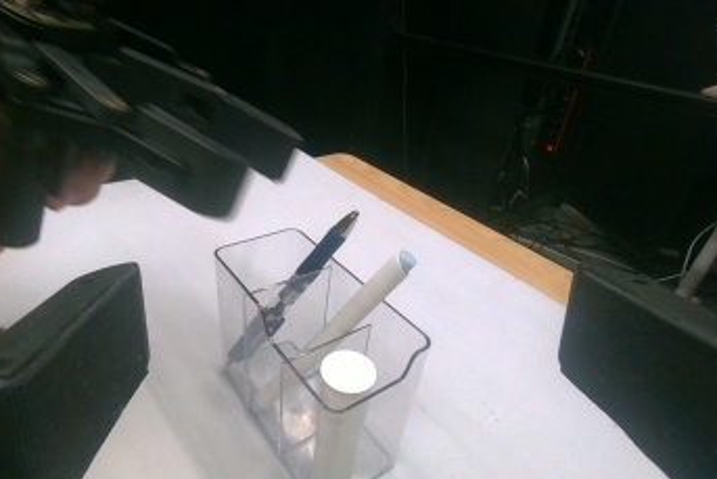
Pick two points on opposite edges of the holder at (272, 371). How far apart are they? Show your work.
Physical span ≈ 15.4 cm
Opposite edges: (249, 241), (393, 458)
Apparent span = √((393 - 249)² + (458 - 241)²) = 260 px
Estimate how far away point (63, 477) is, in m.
0.065
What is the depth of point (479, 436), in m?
0.291
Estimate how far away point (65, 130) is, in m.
0.143
